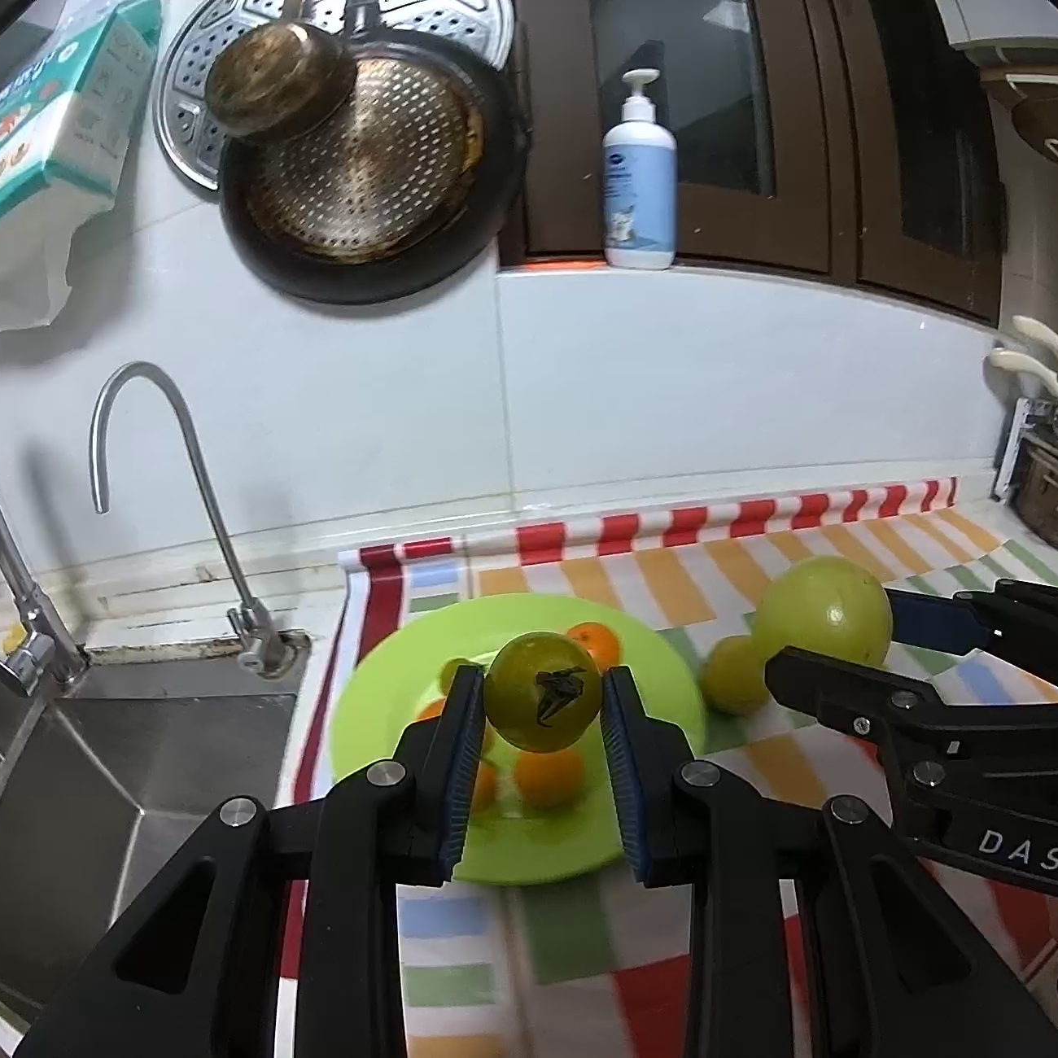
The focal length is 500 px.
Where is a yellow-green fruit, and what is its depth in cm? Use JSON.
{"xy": [540, 684], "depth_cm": 10.9}
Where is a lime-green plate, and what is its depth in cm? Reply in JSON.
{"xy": [513, 842], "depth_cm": 21.7}
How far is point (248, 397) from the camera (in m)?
0.348
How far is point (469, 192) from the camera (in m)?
0.267
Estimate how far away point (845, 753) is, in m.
0.251
